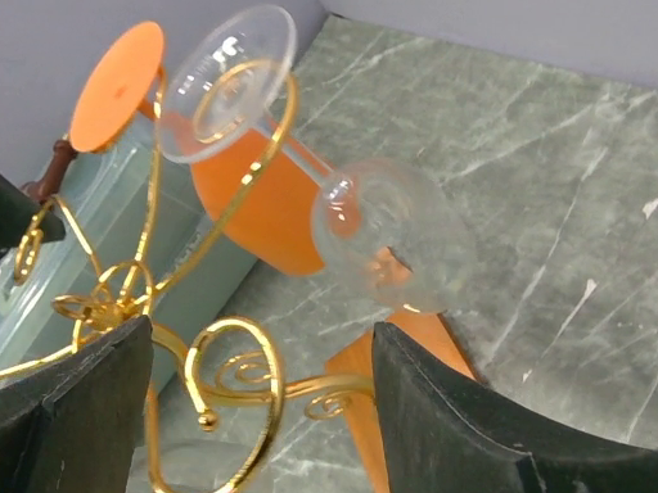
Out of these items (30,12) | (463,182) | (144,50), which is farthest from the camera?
(30,12)

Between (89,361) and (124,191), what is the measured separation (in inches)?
18.22

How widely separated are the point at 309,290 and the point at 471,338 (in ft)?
0.64

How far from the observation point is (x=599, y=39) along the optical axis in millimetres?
467

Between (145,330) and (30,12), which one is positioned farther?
(30,12)

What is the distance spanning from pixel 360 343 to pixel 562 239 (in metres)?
0.19

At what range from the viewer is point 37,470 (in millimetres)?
74

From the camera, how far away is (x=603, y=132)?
0.48 meters

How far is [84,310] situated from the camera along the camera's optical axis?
0.770 ft

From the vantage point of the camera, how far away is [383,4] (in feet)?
2.18

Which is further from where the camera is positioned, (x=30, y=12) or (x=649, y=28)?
(x=30, y=12)

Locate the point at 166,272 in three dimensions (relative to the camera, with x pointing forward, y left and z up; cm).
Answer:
(59.1, 17.7, -2.9)

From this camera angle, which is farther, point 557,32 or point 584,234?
point 557,32

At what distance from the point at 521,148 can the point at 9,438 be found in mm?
517

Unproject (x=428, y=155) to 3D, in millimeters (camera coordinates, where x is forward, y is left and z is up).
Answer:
(585, -101, 92)

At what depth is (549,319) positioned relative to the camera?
45.1 centimetres

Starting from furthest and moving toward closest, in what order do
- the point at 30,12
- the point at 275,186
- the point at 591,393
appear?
the point at 30,12 → the point at 591,393 → the point at 275,186

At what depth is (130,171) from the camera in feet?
1.74

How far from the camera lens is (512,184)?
516mm

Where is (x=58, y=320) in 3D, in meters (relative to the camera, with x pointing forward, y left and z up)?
(0.552, 0.280, -0.076)

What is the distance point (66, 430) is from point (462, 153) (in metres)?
0.52

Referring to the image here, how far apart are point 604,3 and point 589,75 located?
0.308ft

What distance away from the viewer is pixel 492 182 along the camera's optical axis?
52.8 cm
